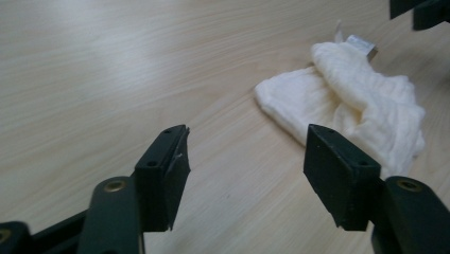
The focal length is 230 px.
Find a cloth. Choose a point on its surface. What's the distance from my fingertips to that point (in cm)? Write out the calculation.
Where the fingertips would meet: at (244, 142), depth ≈ 11.4 cm
Cloth: at (361, 100), depth ≈ 19.2 cm
Ahead = object depth − fingertip depth = 19.2 − 11.4 = 7.8 cm
Right of the fingertips ≈ 10.5 cm
Down from the fingertips ≈ -3.0 cm
Total distance = √(ahead² + right² + down²) = √(7.8² + 10.5² + (-3.0)²) = 13.4 cm
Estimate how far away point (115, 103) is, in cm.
19.5
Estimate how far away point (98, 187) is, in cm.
6.7
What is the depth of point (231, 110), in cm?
20.8
